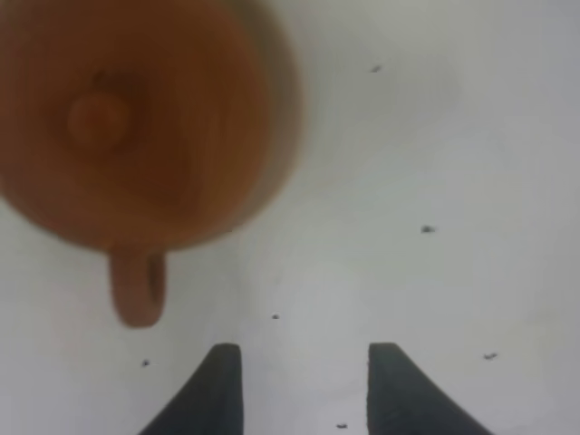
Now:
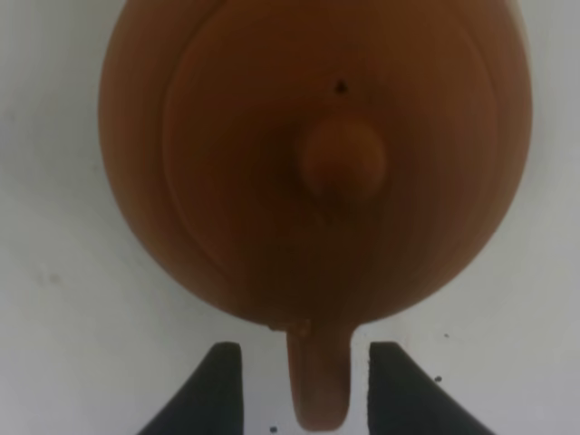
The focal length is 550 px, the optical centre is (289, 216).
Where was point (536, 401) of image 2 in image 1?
[360, 331]
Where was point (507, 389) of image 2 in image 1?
[336, 322]
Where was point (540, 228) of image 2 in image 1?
[345, 192]
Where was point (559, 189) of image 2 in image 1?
[355, 161]
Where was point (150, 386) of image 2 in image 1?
[55, 331]
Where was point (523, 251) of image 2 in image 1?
[335, 210]
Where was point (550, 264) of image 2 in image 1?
[356, 219]
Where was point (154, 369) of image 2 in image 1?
[57, 316]
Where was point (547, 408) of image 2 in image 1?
[369, 337]
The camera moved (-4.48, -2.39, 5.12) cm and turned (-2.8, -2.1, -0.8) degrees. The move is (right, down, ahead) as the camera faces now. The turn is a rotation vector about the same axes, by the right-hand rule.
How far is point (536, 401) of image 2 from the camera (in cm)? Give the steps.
In image 1: (360, 331)
Lens distortion: small
Without the rotation = (360, 331) rotated by (2.8, 2.1, 0.8) degrees = (378, 305)
Disparity in x = 378 - 536 = -158 px
Pixels from centre = 378 - 289 = 89 px
Depth = (focal length * move right - pixels from centre * move ahead) / disparity = (550 * (-4.48) - 89 * 5.12) / (-158) = (-2464 - 455.68) / (-158) = -2919.68 / (-158) = 18.5 cm
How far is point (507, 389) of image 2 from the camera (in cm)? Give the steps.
In image 1: (336, 322)
Lens distortion: small
Without the rotation = (336, 322) rotated by (2.8, 2.1, 0.8) degrees = (355, 295)
Disparity in x = 355 - 507 = -152 px
Pixels from centre = 355 - 289 = 66 px
Depth = (focal length * move right - pixels from centre * move ahead) / disparity = (550 * (-4.48) - 66 * 5.12) / (-152) = (-2464 - 337.92) / (-152) = -2801.92 / (-152) = 18.4 cm
